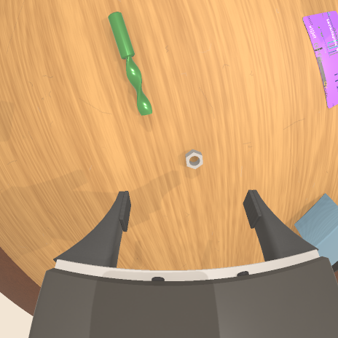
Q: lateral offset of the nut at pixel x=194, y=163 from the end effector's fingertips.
To be in line with the nut at pixel x=194, y=163, the fingertips should slide 9 millimetres to the right.

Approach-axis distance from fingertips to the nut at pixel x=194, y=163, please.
The remaining forward travel before the fingers are even with the nut at pixel x=194, y=163 is 45 millimetres.

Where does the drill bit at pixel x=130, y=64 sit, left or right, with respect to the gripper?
To grasp the drill bit at pixel x=130, y=64, the jaws have to slide left.

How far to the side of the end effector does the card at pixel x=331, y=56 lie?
To line the gripper up with the card at pixel x=331, y=56, it needs to move 134 millimetres to the right.

